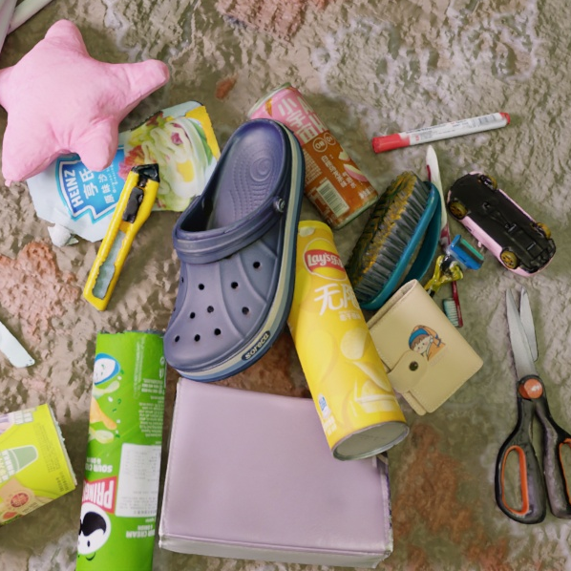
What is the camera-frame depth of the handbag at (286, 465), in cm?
78.7
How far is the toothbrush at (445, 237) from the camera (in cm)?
88.3
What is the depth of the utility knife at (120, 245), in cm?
83.7
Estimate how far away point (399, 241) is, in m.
0.832
